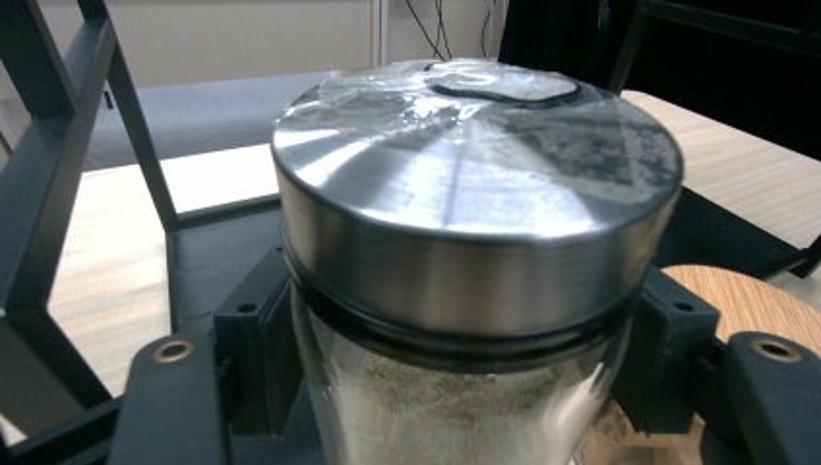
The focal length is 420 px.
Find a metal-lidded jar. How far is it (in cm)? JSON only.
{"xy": [481, 179], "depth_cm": 5.2}
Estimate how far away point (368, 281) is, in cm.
5.2
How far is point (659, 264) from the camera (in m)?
0.278
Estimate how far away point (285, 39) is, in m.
1.406
